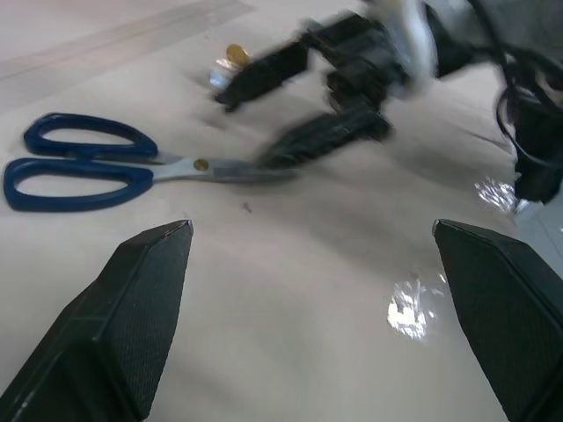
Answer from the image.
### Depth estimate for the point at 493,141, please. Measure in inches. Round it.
14 inches

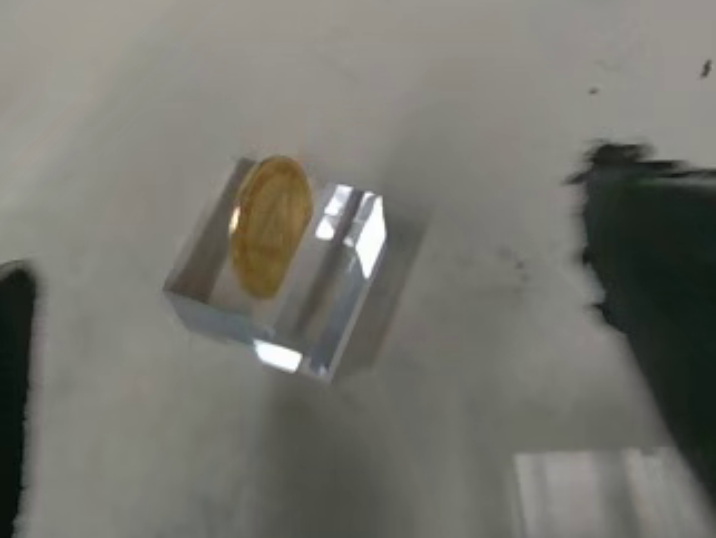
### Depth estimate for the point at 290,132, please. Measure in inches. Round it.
7 inches

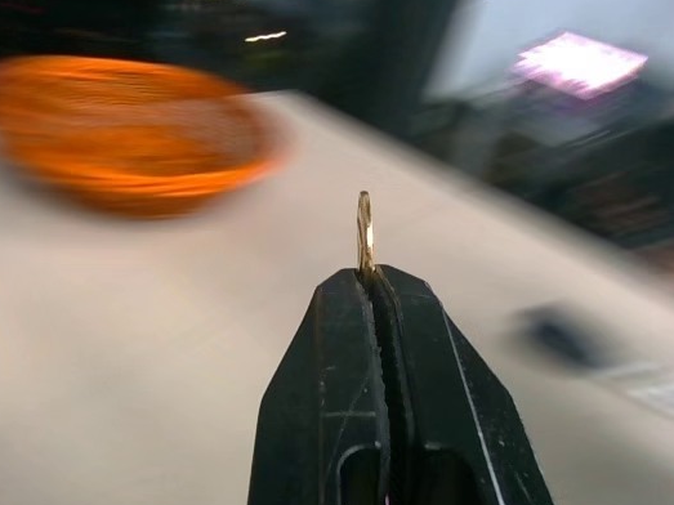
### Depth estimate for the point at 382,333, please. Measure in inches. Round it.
3 inches

